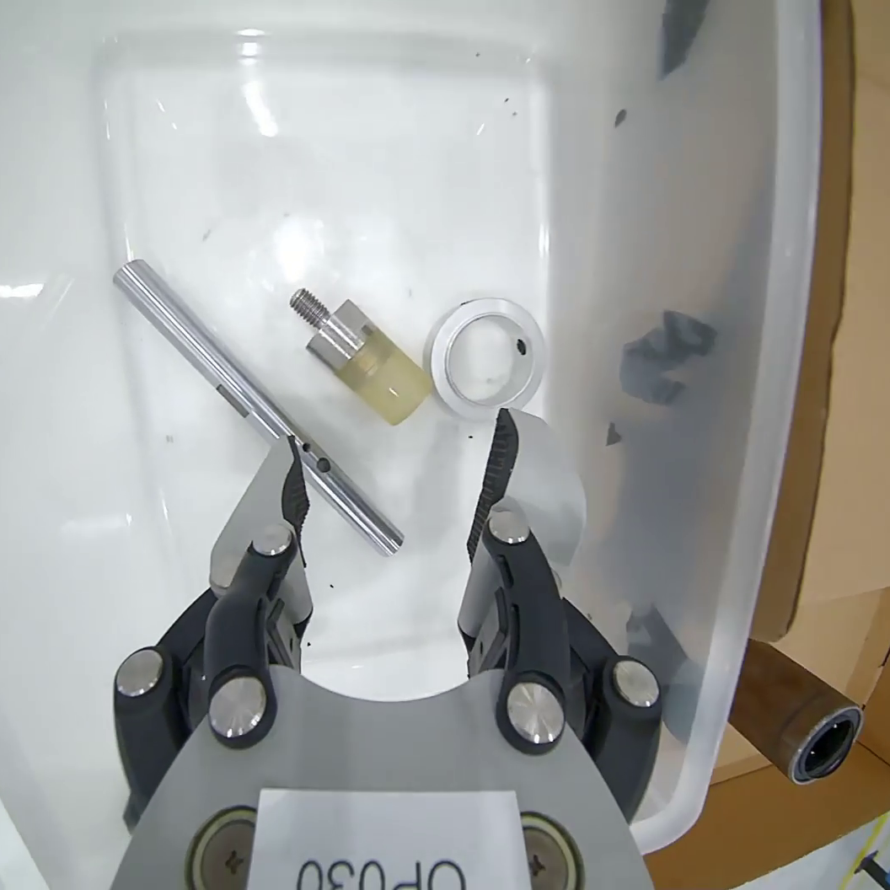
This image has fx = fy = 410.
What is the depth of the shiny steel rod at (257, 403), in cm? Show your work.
Physical size ≈ 15.8 cm
Edge pixels: (123, 266), (398, 547)
Size in the image = √((398 - 123)² + (547 - 266)²) = 393 px
Depth = focal length × physical size / size in the image = 410 × 15.8 / 393 = 16.5 cm
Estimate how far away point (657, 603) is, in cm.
14.5
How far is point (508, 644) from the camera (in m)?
0.068
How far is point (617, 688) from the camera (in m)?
0.067
